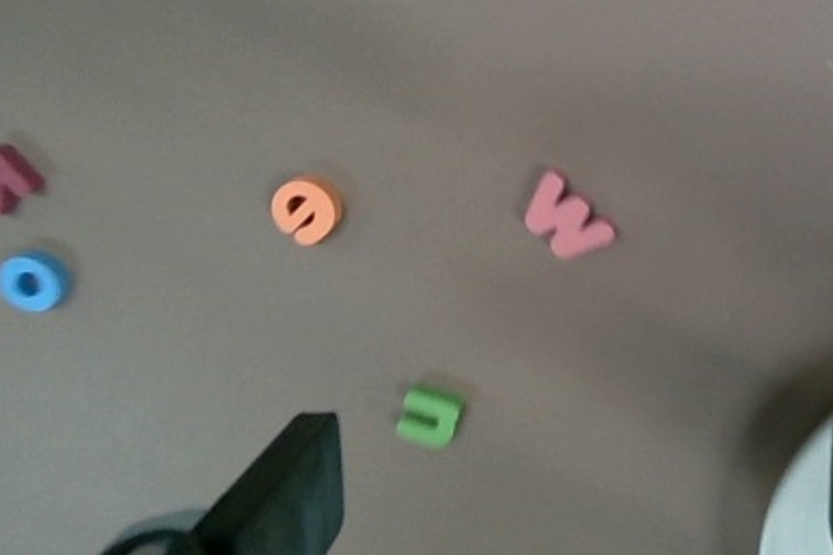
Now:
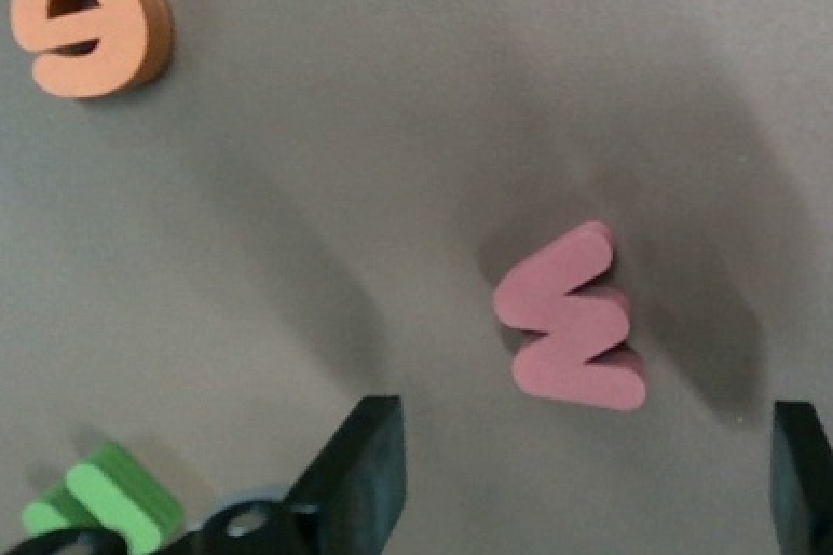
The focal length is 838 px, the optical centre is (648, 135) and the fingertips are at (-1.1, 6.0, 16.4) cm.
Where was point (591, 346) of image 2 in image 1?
[577, 224]
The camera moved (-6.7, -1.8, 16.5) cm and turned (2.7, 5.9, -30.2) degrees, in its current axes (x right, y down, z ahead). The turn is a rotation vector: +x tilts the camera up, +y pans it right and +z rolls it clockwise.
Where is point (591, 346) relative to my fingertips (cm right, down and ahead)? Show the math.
Match in image 1: (577, 224)
Lens distortion: small
Without the rotation = (577, 224) rotated by (-2.7, -5.9, 30.2) degrees = (446, 193)
Shift in y = 193 - 346 = -153 px
Pixels from centre = 193 - 135 = 58 px
Depth = (focal length * move down - pixels from centre * move ahead) / shift = (838 * (-1.8) - 58 * 16.5) / (-153) = (-1508.4 - 957) / (-153) = -2465.4 / (-153) = 16.1 cm
Right of the camera = (x - centre x) * depth / focal length = (591 - 648) * 16.1 / 838 = -1.1 cm
Down from the camera = (y - centre y) * depth / focal length = (346 - 135) * 16.1 / 838 = 4.1 cm
From the fingertips = (right, down, depth) - fingertips = (-1.1, 4.1, 16.1) - (-1.1, 6.0, 16.4) = (0.0, -1.9, -0.3) cm
Between the fingers? no
